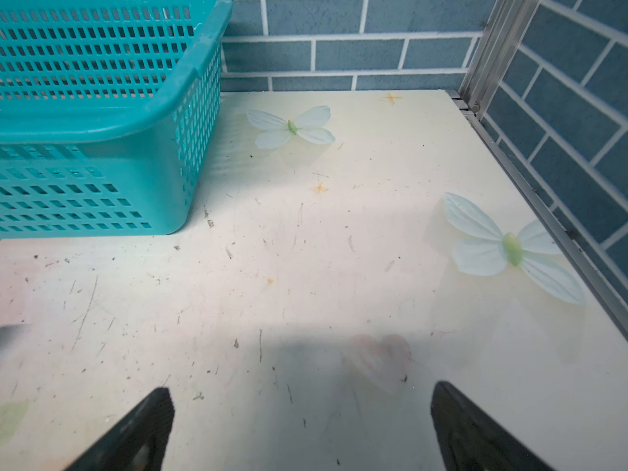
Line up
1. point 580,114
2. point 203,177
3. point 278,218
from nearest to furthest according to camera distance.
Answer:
point 278,218 → point 203,177 → point 580,114

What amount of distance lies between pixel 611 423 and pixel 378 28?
41.6cm

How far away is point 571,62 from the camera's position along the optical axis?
30.3 centimetres

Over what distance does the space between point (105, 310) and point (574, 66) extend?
1.579 ft

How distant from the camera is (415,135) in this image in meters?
0.317

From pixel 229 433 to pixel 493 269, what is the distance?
0.676 feet

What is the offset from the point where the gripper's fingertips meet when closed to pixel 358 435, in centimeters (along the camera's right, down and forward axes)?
(2.9, 4.3, 4.4)

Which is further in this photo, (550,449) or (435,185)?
(435,185)

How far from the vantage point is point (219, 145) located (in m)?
0.289

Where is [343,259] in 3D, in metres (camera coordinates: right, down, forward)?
(0.022, 0.018, 0.205)

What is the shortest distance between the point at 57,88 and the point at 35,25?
56mm

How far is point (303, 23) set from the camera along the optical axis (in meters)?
0.350

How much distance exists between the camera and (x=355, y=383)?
15.1 cm

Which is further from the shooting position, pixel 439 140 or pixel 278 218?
pixel 439 140

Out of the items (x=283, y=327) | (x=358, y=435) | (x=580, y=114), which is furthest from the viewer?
(x=580, y=114)

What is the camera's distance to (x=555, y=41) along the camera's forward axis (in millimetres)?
322

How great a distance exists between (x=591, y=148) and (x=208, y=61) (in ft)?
1.177

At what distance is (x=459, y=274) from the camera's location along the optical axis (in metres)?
0.202

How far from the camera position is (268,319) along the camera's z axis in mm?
172

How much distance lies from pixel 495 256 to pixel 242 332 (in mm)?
197

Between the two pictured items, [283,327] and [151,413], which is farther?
[283,327]

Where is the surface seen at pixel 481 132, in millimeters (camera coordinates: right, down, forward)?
(210, -121, 354)

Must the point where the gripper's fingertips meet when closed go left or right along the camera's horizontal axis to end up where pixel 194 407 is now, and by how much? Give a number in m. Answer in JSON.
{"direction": "left", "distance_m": 0.059}

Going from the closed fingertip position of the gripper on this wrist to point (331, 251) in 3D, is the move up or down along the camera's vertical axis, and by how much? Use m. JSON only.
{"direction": "up", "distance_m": 0.042}

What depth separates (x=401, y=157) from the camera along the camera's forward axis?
0.951ft

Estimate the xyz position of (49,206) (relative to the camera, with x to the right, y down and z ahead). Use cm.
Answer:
(-17.7, -1.8, 16.7)

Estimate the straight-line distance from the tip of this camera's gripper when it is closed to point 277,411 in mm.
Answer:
61
